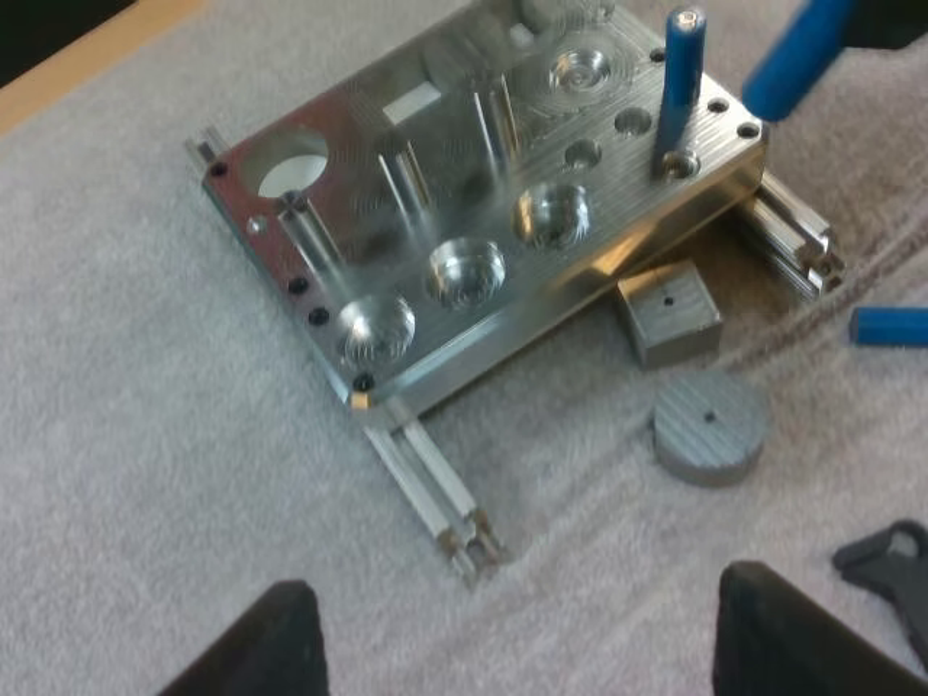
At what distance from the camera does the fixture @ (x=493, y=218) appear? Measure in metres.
0.436 metres

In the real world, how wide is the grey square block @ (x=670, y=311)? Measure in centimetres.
4.3 centimetres

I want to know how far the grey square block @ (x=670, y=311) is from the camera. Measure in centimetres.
42.8 centimetres

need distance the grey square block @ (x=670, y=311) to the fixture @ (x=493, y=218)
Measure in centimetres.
9.8 centimetres

